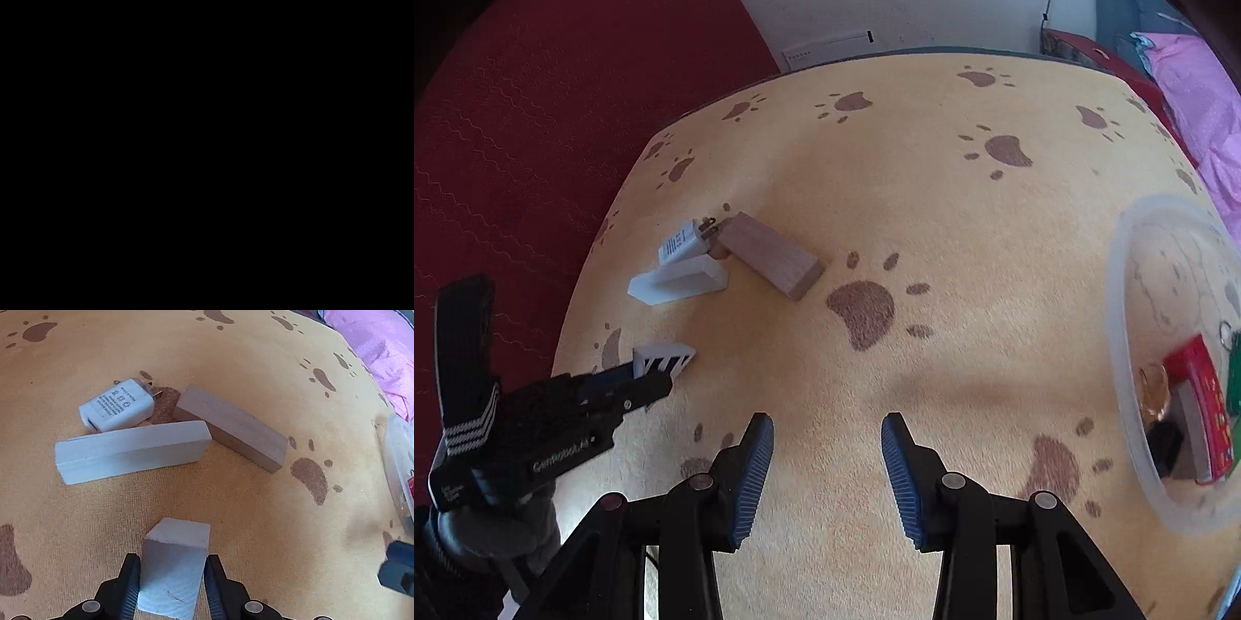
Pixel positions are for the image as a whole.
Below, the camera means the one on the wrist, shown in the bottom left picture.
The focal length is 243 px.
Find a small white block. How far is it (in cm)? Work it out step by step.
Location: (174, 577)
Endpoints: (141, 563), (203, 573)
Span in the image = sqrt((203 - 141)^2 + (573 - 563)^2) = 63 px
Actual span ≈ 2.8 cm
Depth = focal length * actual span / span in the image = 243 * 2.8 / 63 = 10.8 cm
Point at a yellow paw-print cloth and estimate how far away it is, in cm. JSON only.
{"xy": [52, 538], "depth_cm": 13.1}
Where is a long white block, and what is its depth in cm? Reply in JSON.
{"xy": [131, 456], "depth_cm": 13.4}
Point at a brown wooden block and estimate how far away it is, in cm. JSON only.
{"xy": [233, 432], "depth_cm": 16.5}
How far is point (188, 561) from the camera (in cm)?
10.5
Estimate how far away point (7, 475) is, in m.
0.137
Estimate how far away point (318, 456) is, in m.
0.197
